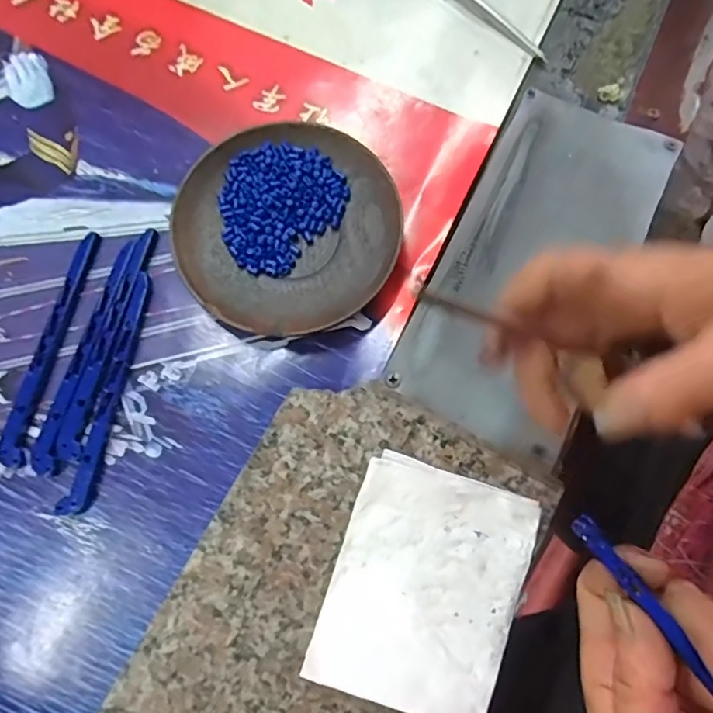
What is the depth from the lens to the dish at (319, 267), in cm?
29.0
